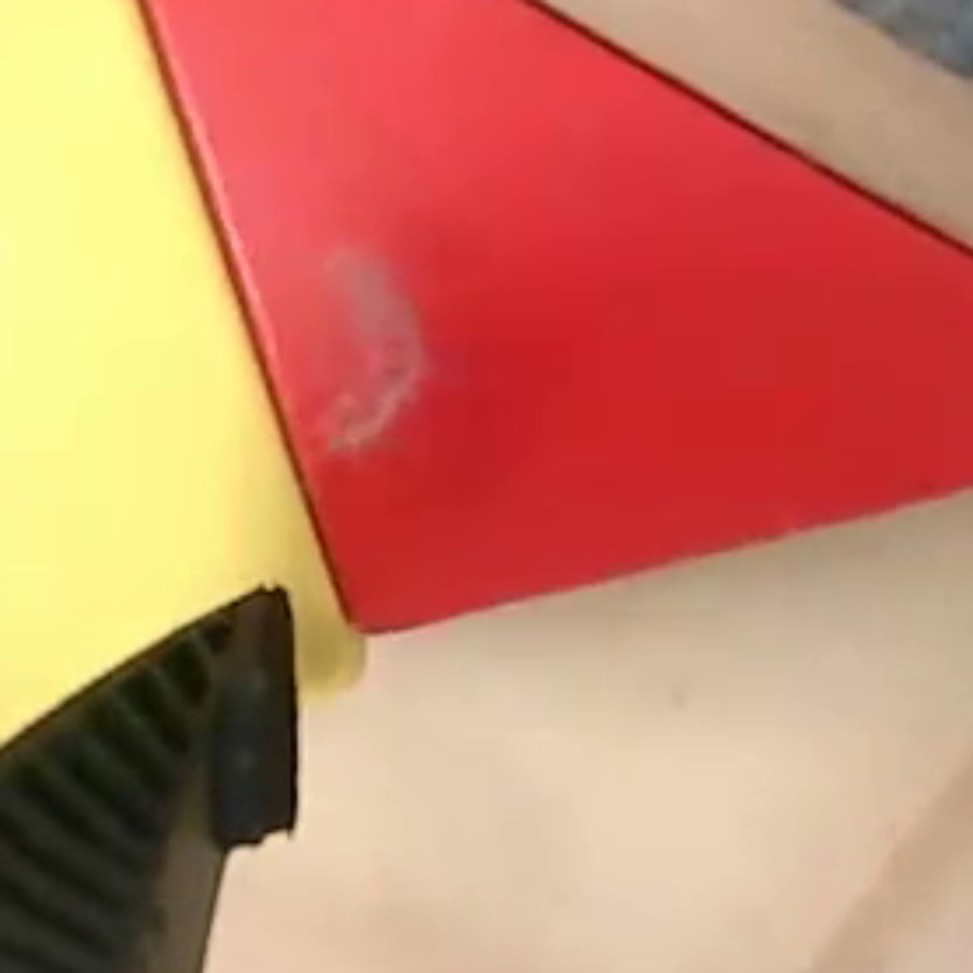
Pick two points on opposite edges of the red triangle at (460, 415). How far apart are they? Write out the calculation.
Real span ≈ 5.0 cm
Endpoints: (350, 607), (655, 76)
Apparent span = √((655 − 350)² + (607 − 76)²) = 612 px
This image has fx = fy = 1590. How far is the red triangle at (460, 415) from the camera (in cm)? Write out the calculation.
Depth = focal length × real span ÷ apparent span = 1590 × 5.0 ÷ 612 = 13.0 cm
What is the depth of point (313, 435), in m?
0.131
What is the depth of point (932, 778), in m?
0.147
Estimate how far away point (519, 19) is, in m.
0.120
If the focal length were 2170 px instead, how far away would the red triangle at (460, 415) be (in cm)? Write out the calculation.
Depth = focal length × real span ÷ apparent span = 2170 × 5.0 ÷ 612 = 17.7 cm
